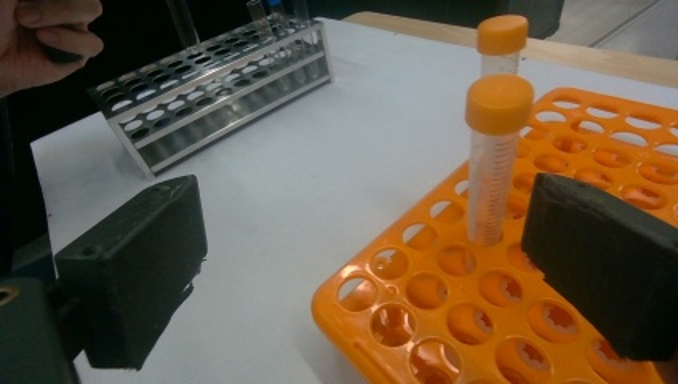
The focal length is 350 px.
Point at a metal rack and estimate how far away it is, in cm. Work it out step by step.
Pixel: (189, 98)
Edge pixels: (117, 135), (321, 25)
Apparent size = √((321 − 117)² + (135 − 25)²) = 232 px
Real size ≈ 24.1 cm
Distance from the camera = focal length × real size / apparent size = 350 × 24.1 / 232 = 36.4 cm
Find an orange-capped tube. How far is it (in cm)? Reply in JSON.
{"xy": [499, 96], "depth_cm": 11.2}
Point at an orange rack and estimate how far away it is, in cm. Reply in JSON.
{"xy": [438, 309], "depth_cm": 15.0}
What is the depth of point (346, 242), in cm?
24.9
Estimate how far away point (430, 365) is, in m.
0.137
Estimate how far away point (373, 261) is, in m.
0.174
